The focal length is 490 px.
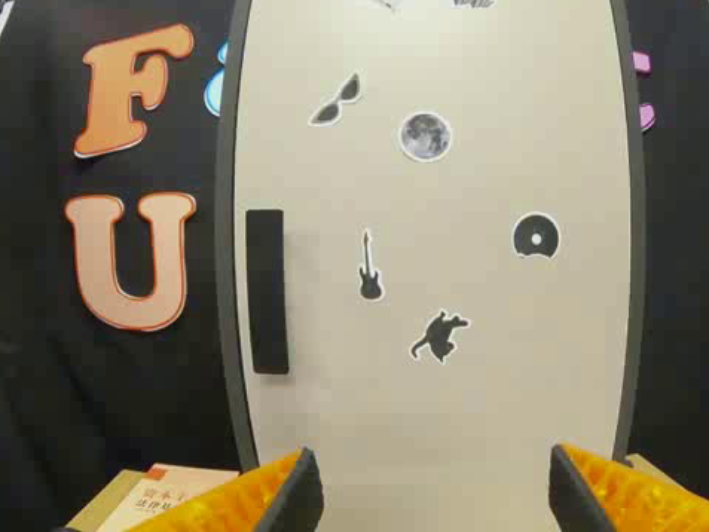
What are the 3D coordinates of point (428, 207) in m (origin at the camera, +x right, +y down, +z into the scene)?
(0.057, -0.052, 0.373)

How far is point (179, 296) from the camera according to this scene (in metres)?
0.932

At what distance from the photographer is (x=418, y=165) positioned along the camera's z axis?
0.370 m

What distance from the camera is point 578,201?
368 mm

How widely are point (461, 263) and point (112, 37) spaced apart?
1.002 m

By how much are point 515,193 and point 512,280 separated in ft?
0.262

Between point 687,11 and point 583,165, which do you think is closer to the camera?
point 583,165

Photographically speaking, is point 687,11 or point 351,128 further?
point 687,11

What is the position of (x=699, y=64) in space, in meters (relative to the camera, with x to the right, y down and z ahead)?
(0.848, -0.591, 0.900)

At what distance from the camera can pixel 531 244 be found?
37.3 centimetres

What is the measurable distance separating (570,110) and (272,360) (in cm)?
33.9

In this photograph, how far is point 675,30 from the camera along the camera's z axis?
0.905 meters

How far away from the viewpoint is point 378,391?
0.387 meters

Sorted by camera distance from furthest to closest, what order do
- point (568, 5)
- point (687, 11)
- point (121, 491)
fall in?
point (687, 11), point (121, 491), point (568, 5)

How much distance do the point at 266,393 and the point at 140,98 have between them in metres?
0.817

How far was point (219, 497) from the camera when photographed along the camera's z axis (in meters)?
0.118

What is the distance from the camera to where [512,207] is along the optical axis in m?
0.370

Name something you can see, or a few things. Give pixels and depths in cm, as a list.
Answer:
- pale door (489, 399): 38.5 cm
- shoe cabinet (430, 443): 39.1 cm
- long dark handle (266, 292): 36.8 cm
